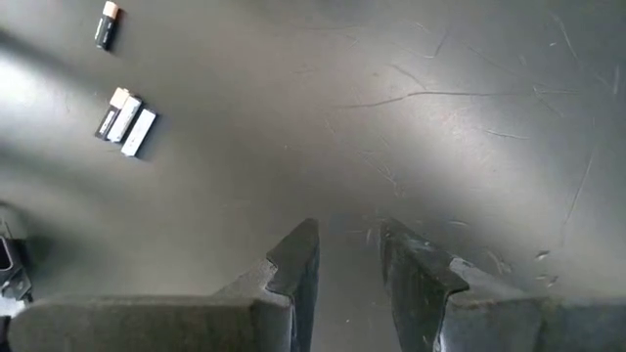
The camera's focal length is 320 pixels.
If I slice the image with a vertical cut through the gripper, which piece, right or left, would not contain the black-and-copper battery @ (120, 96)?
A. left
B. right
B

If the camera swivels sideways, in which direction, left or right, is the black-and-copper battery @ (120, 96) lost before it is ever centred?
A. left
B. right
B

